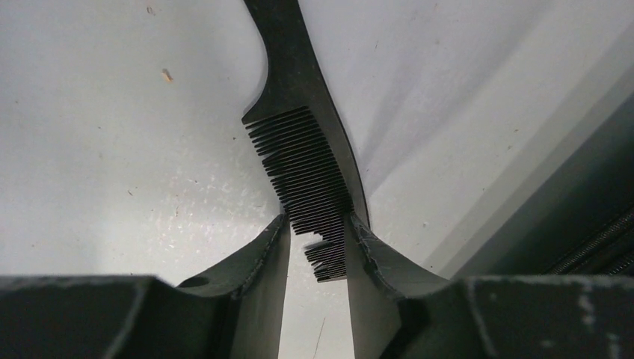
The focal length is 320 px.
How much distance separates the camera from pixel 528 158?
0.148 m

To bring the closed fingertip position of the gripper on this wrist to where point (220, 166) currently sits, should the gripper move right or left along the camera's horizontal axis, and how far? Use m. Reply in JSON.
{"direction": "left", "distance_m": 0.037}

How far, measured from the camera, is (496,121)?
0.132 meters

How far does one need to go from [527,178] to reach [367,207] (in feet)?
0.263

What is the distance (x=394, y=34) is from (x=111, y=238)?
5.70 inches

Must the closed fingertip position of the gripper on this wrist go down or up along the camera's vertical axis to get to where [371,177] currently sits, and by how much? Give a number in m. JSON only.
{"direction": "up", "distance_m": 0.020}

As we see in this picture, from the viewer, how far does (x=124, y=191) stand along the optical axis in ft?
0.422

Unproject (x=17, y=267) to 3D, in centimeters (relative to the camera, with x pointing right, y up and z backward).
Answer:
(-13.8, -4.0, -14.6)

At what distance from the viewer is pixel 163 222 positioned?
0.142m

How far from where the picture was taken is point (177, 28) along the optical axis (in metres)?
0.095

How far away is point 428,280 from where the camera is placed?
0.236 ft

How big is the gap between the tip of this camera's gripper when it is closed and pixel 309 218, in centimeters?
0.4

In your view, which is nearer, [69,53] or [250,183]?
[69,53]

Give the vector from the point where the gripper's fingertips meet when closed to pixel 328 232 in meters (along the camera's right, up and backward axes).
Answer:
(0.006, -0.007, -0.010)

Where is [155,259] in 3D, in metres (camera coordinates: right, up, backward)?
(-0.080, -0.039, -0.156)

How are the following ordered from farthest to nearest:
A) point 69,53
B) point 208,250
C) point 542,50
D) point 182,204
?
point 208,250 → point 182,204 → point 542,50 → point 69,53

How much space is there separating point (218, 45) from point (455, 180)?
0.116 m

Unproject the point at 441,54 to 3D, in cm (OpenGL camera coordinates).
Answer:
(4.2, 4.3, -11.1)

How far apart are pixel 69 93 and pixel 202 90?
0.041m

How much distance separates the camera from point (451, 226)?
6.75 inches

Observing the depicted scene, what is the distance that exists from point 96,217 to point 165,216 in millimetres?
28

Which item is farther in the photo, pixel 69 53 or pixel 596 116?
pixel 596 116

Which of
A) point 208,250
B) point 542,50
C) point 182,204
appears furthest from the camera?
point 208,250

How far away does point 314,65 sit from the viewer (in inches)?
4.22

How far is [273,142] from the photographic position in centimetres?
12.4

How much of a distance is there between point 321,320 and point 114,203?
14.7 cm

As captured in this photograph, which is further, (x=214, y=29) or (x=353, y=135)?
(x=353, y=135)
